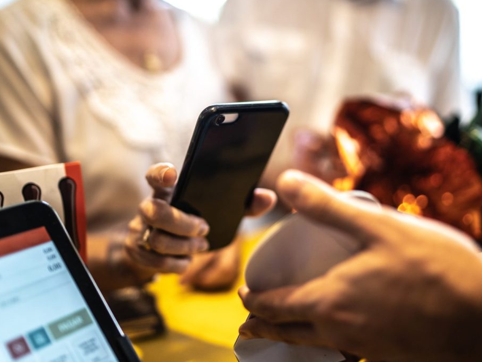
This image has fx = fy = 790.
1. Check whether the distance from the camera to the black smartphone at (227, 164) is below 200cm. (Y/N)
Y
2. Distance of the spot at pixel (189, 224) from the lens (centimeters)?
68.9cm
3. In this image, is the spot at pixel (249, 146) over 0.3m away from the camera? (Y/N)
Y
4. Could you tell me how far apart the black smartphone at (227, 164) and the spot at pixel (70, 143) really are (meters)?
0.395m
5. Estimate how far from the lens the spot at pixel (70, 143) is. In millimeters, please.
1009mm
